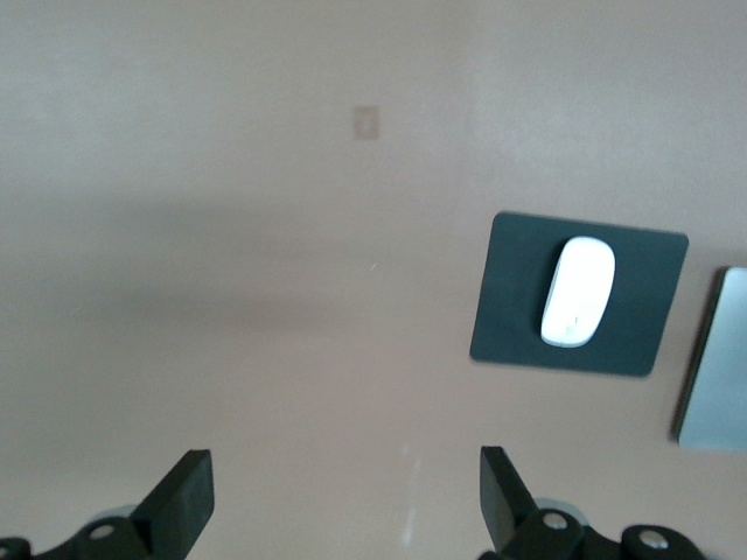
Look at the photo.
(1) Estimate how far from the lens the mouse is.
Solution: Around 0.442 m
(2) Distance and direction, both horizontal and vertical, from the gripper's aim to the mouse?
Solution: Right: 0.214 m, up: 0.051 m
